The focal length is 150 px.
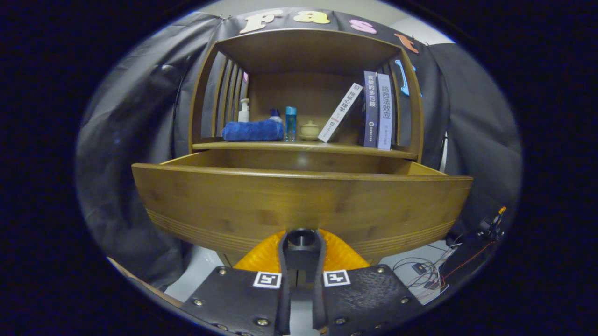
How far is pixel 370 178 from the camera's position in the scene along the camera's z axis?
5.45 inches

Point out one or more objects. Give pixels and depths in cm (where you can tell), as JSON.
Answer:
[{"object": "small beige lidded jar", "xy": [309, 130], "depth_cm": 50.5}, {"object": "white book", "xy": [339, 113], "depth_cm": 42.5}, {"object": "dark round knob", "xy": [301, 237]}, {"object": "white pump bottle", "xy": [244, 111], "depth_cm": 51.2}, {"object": "slim blue bottle", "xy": [290, 123], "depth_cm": 52.6}, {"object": "folded blue towel", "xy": [252, 130], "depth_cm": 37.4}]

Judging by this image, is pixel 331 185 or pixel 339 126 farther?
pixel 339 126

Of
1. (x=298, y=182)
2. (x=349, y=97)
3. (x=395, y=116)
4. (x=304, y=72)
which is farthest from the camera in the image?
(x=304, y=72)

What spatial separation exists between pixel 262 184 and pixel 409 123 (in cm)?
81.9

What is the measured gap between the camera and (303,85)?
555mm

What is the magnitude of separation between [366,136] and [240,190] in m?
0.361

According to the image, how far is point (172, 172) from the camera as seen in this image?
136mm

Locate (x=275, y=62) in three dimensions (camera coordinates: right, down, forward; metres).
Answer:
(-0.106, -0.504, 0.438)

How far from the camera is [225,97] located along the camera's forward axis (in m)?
0.397

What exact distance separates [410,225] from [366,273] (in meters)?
0.144

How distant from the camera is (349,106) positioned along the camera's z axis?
1.346 feet

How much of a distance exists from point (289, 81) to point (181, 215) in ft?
2.206

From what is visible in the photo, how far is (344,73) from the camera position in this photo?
0.503 m

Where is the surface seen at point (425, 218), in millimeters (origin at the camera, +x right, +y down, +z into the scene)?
(172, 71, 154)

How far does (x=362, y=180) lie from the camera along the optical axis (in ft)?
0.453

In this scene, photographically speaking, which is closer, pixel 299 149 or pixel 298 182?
pixel 298 182

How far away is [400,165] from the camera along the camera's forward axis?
0.317 m
